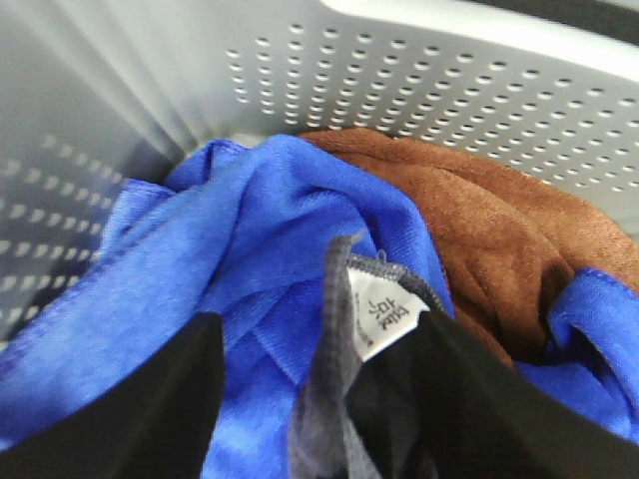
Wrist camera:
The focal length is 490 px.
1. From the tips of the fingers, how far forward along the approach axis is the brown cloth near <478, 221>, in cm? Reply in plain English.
Moving straight along its axis, the tool tip reaches the level of the brown cloth near <478, 221> after 10.2 cm.
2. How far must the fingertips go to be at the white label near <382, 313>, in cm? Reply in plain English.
From the end effector fingertips to the white label near <382, 313> it is 3.6 cm.
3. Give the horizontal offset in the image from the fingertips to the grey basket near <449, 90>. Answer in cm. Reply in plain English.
For the fingers to line up with the grey basket near <449, 90>, the hand should shift 4.7 cm right.
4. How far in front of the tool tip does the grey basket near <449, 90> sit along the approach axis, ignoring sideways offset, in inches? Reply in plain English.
Moving straight along its axis, the tool tip reaches the level of the grey basket near <449, 90> after 2.9 in.
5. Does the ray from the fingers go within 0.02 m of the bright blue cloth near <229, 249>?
Nope.
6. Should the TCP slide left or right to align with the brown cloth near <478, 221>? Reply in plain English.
In this image, the brown cloth near <478, 221> sits on the gripper's right.
